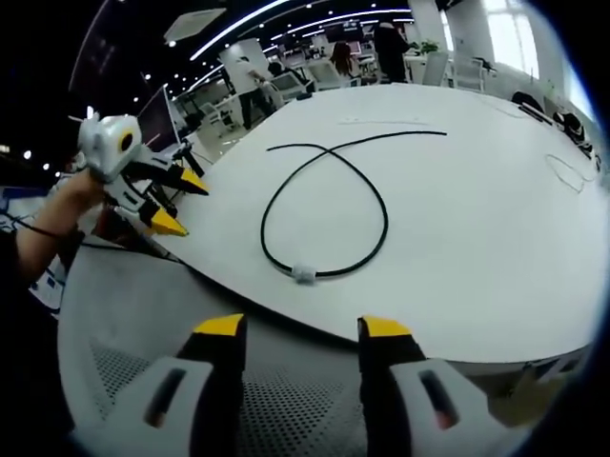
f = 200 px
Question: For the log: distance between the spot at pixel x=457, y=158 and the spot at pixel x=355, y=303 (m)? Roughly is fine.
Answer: About 0.37 meters.

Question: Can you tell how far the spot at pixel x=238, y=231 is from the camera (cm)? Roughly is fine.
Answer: 39 centimeters.

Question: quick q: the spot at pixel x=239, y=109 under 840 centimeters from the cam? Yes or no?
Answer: Yes.

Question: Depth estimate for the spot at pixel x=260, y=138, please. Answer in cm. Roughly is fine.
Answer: Its depth is about 72 centimeters.

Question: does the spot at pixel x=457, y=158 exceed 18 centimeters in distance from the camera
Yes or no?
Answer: Yes.

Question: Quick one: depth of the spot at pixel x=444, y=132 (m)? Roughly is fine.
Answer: The spot at pixel x=444, y=132 sits about 0.39 meters away.

